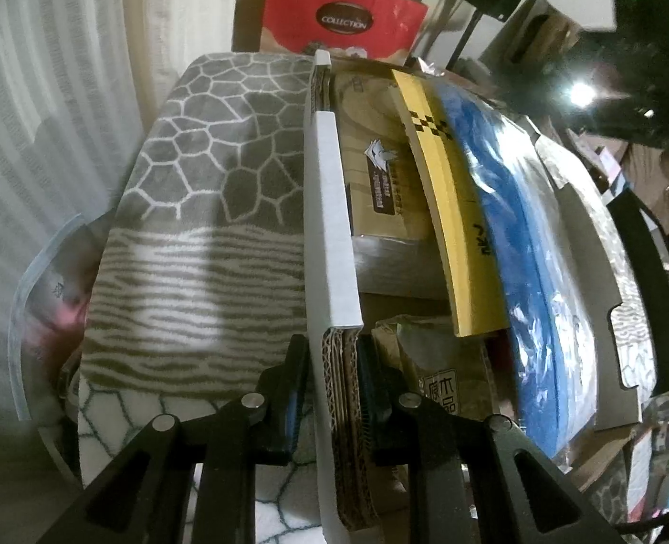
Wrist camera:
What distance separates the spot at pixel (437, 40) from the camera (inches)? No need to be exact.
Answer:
32 in.
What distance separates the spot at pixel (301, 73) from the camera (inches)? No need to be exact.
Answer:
9 in.
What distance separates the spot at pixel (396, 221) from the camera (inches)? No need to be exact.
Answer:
4 in.
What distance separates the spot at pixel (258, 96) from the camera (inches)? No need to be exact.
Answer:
8 in.
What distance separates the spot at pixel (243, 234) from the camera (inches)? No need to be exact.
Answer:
6 in.
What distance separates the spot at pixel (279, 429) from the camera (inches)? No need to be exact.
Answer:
3 in.
